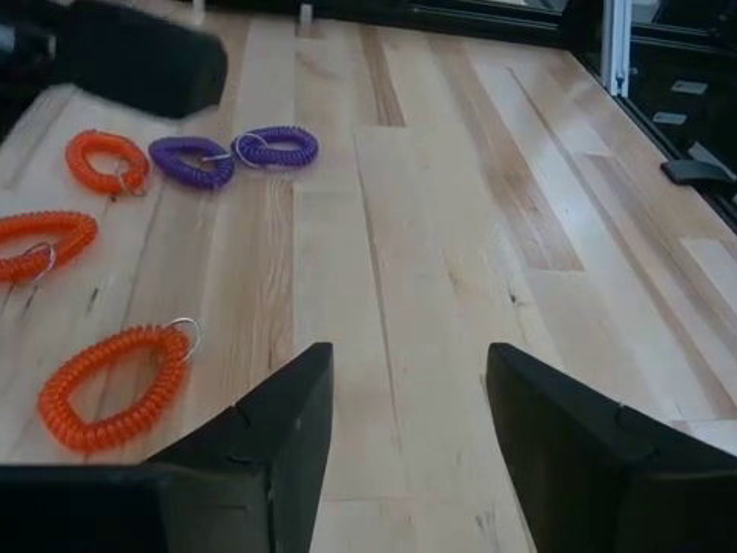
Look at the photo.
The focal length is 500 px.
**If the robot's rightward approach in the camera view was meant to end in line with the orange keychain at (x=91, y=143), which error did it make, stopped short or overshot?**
overshot

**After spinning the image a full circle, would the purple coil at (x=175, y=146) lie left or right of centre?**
left

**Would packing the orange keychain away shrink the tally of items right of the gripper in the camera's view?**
no

